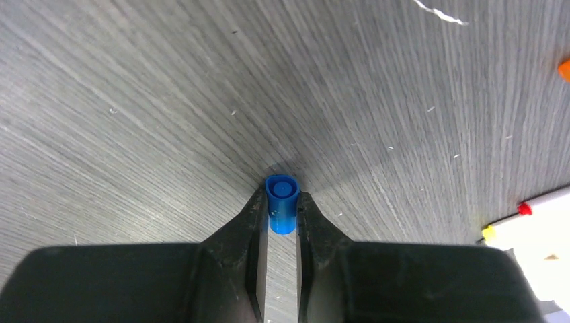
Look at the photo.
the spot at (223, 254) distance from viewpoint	73 millimetres
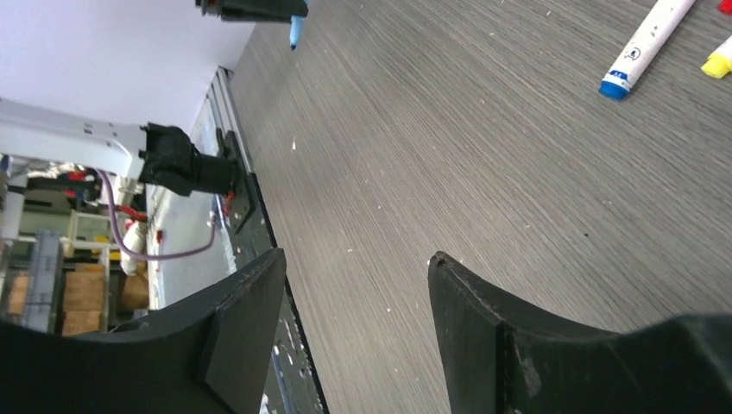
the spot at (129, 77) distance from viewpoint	742 millimetres
